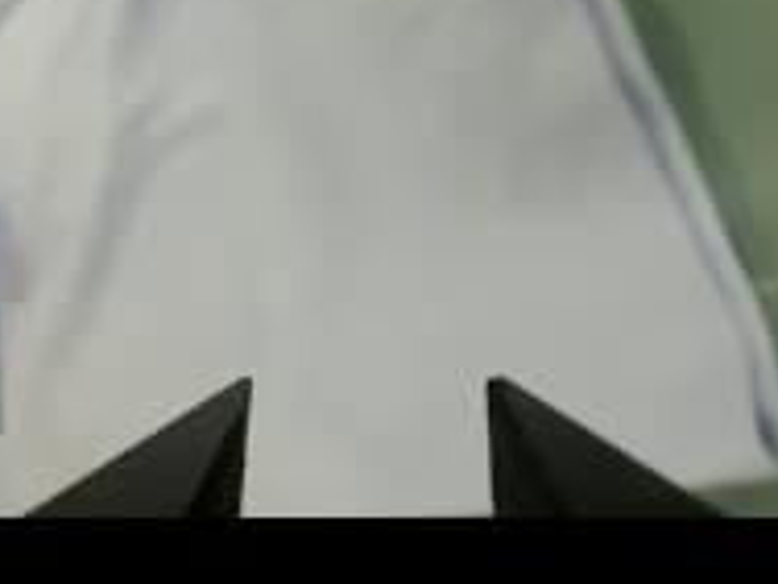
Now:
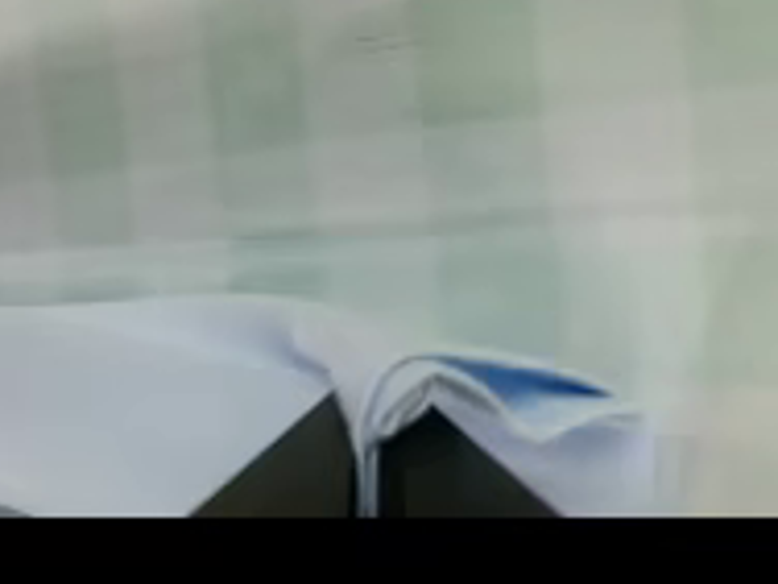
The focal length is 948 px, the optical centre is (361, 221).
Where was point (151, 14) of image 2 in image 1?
out of view
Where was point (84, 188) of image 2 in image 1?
out of view
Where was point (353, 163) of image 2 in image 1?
out of view
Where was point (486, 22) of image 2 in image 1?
out of view
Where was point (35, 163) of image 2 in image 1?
out of view
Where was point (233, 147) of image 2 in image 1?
out of view
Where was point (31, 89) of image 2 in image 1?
out of view
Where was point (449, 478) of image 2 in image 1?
on the gripper
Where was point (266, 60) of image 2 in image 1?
out of view
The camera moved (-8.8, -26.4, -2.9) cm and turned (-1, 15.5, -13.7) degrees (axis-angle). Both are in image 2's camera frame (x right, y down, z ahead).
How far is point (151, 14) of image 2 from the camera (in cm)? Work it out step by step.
Match in image 1: out of view, so can't triangulate
Depth by eye ≈ 32.5 cm
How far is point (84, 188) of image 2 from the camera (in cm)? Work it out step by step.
Match in image 1: out of view, so can't triangulate
Depth by eye ≈ 35.5 cm
